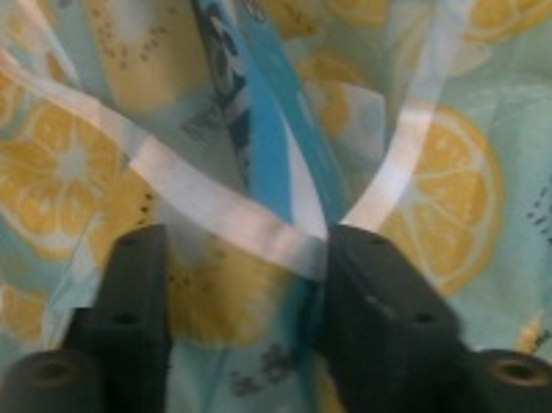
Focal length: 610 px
Distance between the spot at pixel 461,358 and the spot at pixel 386,408 please
(in meters)
0.011 m
Tell me the distance between the camera and the spot at pixel 525,178.
a) 0.066 m b) 0.123 m
b
Determine the distance from the spot at pixel 486,289 to the spot at pixel 134,411.
a) 0.033 m b) 0.355 m c) 0.161 m d) 0.073 m
d
